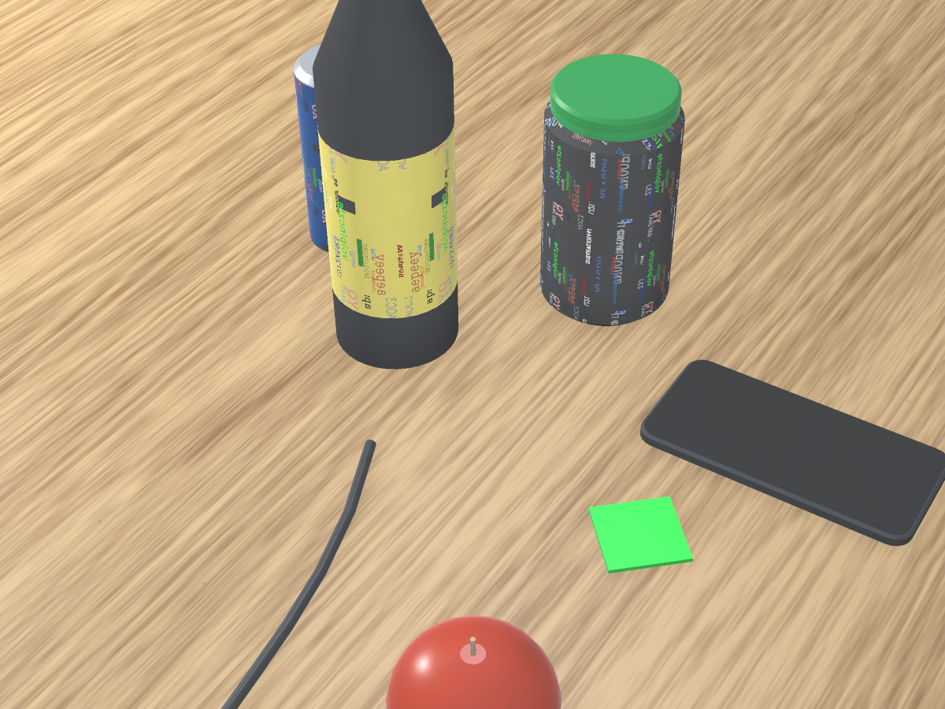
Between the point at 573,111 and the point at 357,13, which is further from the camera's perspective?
the point at 573,111

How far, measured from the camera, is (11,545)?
81.6 cm

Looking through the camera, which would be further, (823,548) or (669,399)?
(669,399)

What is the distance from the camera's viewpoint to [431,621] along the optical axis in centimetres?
77.5

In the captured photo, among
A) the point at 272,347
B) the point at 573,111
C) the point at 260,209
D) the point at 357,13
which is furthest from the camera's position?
the point at 260,209

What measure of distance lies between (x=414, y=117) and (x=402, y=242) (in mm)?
80

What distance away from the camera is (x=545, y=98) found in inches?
45.15

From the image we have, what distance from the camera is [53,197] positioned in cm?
105.7

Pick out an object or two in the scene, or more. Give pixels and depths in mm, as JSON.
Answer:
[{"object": "tile", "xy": [639, 535], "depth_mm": 814}]

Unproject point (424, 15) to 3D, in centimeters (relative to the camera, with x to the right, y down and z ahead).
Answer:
(-2.5, -17.8, 80.0)

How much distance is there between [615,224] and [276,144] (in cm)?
32.0

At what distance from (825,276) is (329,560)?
38.7cm

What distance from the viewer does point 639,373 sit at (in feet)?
3.001

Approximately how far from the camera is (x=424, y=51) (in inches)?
31.44

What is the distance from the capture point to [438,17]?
124.0cm

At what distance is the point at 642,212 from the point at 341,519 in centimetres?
25.0

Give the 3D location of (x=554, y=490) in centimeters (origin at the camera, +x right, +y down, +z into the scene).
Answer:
(4.5, 7.5, 84.3)

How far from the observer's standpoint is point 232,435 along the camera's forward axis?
878 millimetres
